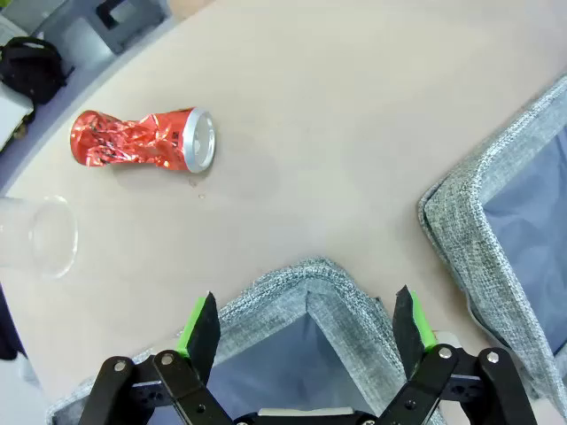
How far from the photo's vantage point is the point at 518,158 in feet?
0.69

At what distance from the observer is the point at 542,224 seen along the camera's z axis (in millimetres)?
205

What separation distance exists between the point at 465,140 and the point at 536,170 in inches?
2.80

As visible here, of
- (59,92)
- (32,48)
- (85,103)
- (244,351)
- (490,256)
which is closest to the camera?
(490,256)

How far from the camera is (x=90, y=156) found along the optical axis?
239 millimetres

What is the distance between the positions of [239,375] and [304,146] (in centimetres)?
19.0

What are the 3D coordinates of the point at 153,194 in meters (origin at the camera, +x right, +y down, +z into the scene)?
(-0.117, -0.020, 0.270)

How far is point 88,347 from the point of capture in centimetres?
26.7

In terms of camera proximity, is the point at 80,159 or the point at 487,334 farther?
the point at 80,159

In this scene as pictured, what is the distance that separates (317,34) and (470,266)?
0.23m

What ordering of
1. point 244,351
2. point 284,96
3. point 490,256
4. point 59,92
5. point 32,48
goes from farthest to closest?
point 59,92
point 32,48
point 284,96
point 244,351
point 490,256

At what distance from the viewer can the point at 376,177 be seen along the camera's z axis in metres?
0.24

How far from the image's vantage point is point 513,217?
0.689 feet

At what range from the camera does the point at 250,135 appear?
260 millimetres

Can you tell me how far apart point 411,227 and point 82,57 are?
194.0 cm

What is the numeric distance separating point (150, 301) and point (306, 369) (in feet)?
0.48

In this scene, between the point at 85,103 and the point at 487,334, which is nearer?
the point at 487,334

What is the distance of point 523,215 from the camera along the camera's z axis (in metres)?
0.21

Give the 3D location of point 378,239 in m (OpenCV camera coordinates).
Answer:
(0.070, 0.017, 0.234)

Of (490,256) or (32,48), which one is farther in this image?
(32,48)

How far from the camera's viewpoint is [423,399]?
0.07m

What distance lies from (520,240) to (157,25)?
1.75 meters

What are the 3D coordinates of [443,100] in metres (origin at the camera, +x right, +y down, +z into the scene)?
(0.132, -0.098, 0.236)
